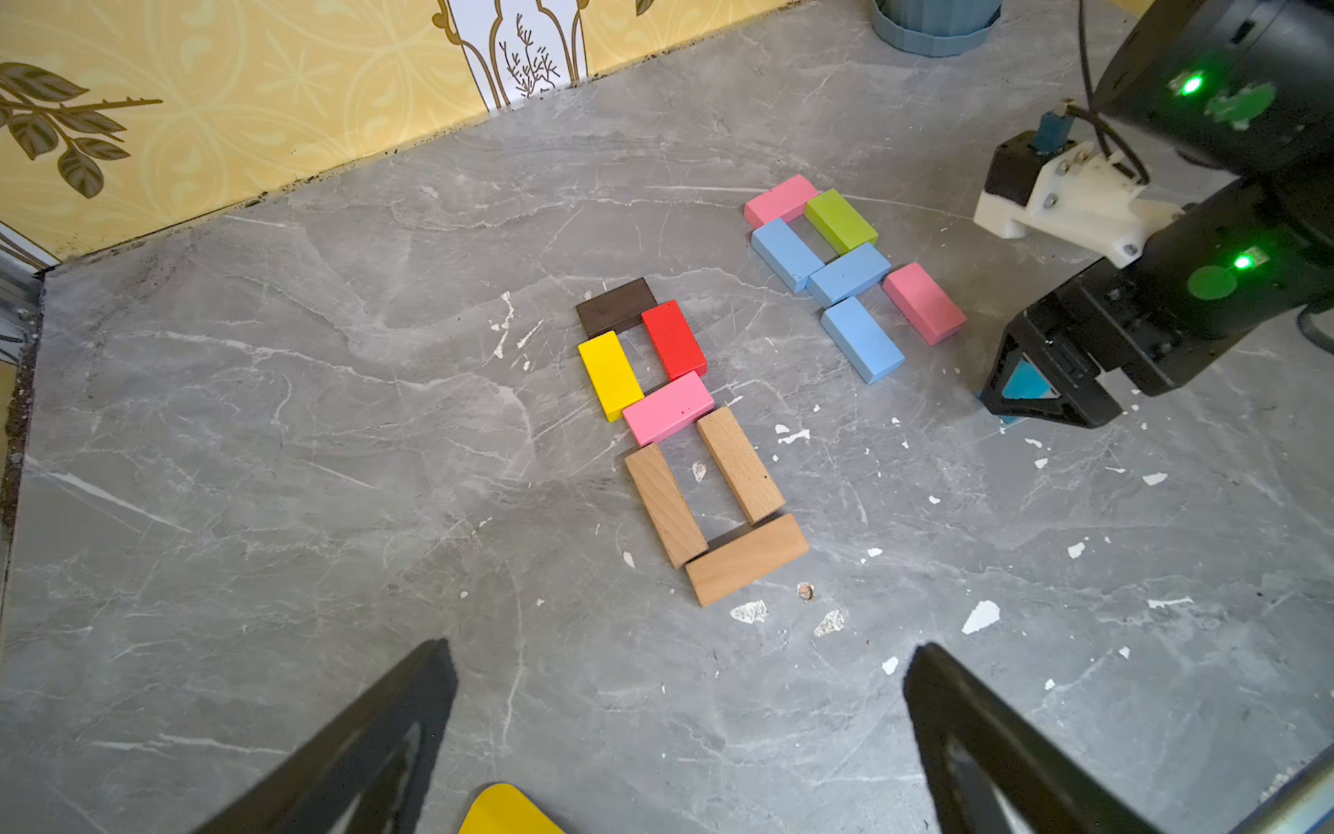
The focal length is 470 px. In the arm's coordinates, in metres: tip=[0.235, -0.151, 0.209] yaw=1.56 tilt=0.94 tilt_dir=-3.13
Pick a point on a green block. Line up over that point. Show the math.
Green block: at (831, 215)
Where the gripper would land: (682, 659)
Gap right in the picture ≈ 0.130 m
Gap up in the picture ≈ 0.307 m
Picture right, in the arm's axes = (cos(yaw), sin(yaw)) = (cos(1.56), sin(1.56)) = (0.011, 1.000)
Picture up, in the arm's axes = (-sin(yaw), cos(yaw)) = (-1.000, 0.011)
Move = gap right × picture right + gap up × picture up = 0.130 × (0.011, 1.000) + 0.307 × (-1.000, 0.011) = (-0.306, 0.133) m
Goal = tip + move = (0.235, -0.151) + (-0.306, 0.133) = (-0.071, -0.018) m
Distance to move = √((-0.306)² + 0.133²) = 0.334 m
Already lined up (within 0.02 m)? 0.334 ≥ 0.02, so no
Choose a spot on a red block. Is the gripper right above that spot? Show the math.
Red block: at (669, 331)
Where the gripper would land: (682, 659)
Gap right in the picture ≈ -0.006 m
Gap up in the picture ≈ 0.206 m
Picture right, in the arm's axes = (cos(yaw), sin(yaw)) = (cos(1.56), sin(1.56)) = (0.011, 1.000)
Picture up, in the arm's axes = (-sin(yaw), cos(yaw)) = (-1.000, 0.011)
Move = gap right × picture right + gap up × picture up = -0.006 × (0.011, 1.000) + 0.206 × (-1.000, 0.011) = (-0.206, -0.004) m
Goal = tip + move = (0.235, -0.151) + (-0.206, -0.004) = (0.029, -0.155) m
Distance to move = √((-0.206)² + (-0.004)²) = 0.206 m
Lined up (within 0.02 m)? 0.206 ≥ 0.02, so no
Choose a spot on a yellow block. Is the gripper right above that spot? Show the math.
Yellow block: at (618, 389)
Where the gripper would land: (682, 659)
Gap right in the picture ≈ -0.043 m
Gap up in the picture ≈ 0.162 m
Picture right, in the arm's axes = (cos(yaw), sin(yaw)) = (cos(1.56), sin(1.56)) = (0.011, 1.000)
Picture up, in the arm's axes = (-sin(yaw), cos(yaw)) = (-1.000, 0.011)
Move = gap right × picture right + gap up × picture up = -0.043 × (0.011, 1.000) + 0.162 × (-1.000, 0.011) = (-0.162, -0.041) m
Goal = tip + move = (0.235, -0.151) + (-0.162, -0.041) = (0.073, -0.192) m
Distance to move = √((-0.162)² + (-0.041)²) = 0.167 m
Lined up (within 0.02 m)? 0.167 ≥ 0.02, so no
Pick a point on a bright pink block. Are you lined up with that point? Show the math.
Bright pink block: at (785, 201)
Where the gripper would land: (682, 659)
Gap right in the picture ≈ 0.094 m
Gap up in the picture ≈ 0.327 m
Picture right, in the arm's axes = (cos(yaw), sin(yaw)) = (cos(1.56), sin(1.56)) = (0.011, 1.000)
Picture up, in the arm's axes = (-sin(yaw), cos(yaw)) = (-1.000, 0.011)
Move = gap right × picture right + gap up × picture up = 0.094 × (0.011, 1.000) + 0.327 × (-1.000, 0.011) = (-0.326, 0.098) m
Goal = tip + move = (0.235, -0.151) + (-0.326, 0.098) = (-0.091, -0.053) m
Distance to move = √((-0.326)² + 0.098²) = 0.340 m
Lined up (within 0.02 m)? 0.340 ≥ 0.02, so no
